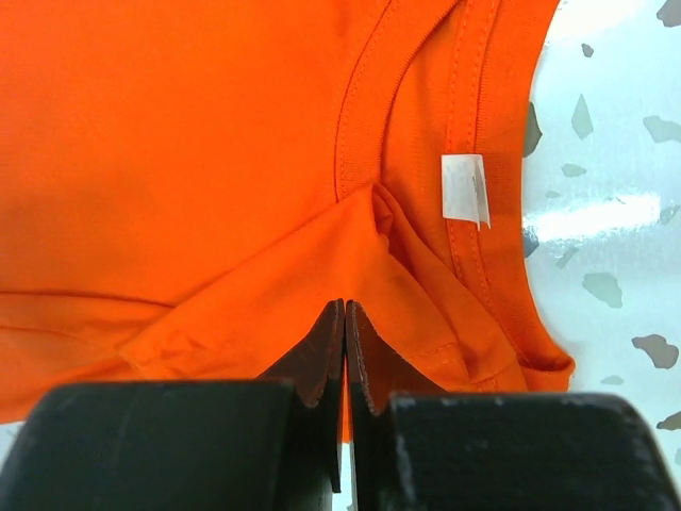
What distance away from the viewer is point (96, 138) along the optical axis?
211 mm

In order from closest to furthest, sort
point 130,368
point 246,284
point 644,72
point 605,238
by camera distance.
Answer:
point 644,72 → point 605,238 → point 246,284 → point 130,368

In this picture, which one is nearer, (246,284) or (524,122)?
(524,122)

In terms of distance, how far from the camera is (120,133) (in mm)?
206

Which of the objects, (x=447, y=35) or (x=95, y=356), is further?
(x=95, y=356)

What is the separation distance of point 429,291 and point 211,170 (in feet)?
0.38

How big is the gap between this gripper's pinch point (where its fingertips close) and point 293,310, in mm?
60

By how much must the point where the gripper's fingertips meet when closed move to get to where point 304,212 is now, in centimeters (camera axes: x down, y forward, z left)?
(-4.1, 4.3, 1.9)

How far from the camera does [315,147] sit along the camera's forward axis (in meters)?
0.18

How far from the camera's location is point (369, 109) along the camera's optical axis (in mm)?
169

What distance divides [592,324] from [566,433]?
171 millimetres

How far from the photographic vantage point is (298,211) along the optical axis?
0.19 metres

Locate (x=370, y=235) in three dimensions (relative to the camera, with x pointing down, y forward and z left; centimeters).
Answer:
(-1.1, 17.0, -0.9)

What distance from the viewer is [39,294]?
26.1 centimetres

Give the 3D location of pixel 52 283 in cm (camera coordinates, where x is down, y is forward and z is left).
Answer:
(1.3, 25.5, 18.3)

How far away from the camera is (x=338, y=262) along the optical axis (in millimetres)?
185

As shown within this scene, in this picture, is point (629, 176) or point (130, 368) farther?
point (130, 368)

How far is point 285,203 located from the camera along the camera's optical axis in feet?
0.63

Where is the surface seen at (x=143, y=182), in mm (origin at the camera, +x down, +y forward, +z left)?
(-41, 212, 105)

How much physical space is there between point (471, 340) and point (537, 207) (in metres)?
0.06

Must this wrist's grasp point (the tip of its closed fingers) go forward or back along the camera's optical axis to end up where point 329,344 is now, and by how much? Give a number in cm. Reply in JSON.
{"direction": "back", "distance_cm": 4.8}

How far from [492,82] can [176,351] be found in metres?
0.19

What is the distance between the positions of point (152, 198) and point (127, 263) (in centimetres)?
4.6

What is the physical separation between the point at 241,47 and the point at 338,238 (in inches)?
3.59

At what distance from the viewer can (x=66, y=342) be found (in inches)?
10.12

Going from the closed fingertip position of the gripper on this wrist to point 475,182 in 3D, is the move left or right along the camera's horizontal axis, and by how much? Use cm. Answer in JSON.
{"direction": "right", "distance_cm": 4.8}

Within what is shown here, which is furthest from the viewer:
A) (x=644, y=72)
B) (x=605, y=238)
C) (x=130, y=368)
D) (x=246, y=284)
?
(x=130, y=368)
